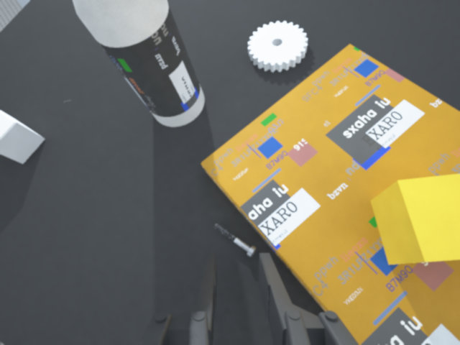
### How much does the wrist need to advance for the fingertips to be even with the bottle at x=146, y=54? Round it.
approximately 2 centimetres

### How much does the wrist need to advance for the fingertips to be even with the block at x=17, y=139? Round it.
approximately 8 centimetres

### How much does the wrist need to advance for the fingertips to be even with point x=458, y=90? Round it.
approximately 5 centimetres

### How much does the wrist need to advance for the fingertips to be even with the gear at x=273, y=54? Round it.
approximately 10 centimetres

### Before grasping, in my camera's picture, do I need to go up or down to point straight at the book at x=330, y=187?
up

